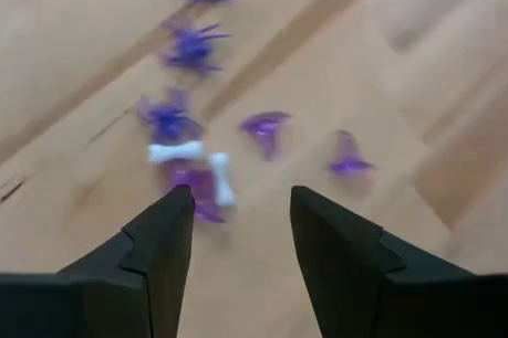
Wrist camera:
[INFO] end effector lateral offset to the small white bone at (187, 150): Left: 2.3 centimetres.
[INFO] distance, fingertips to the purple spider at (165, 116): 7.4 centimetres.
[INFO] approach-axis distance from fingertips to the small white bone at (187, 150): 6.1 centimetres.
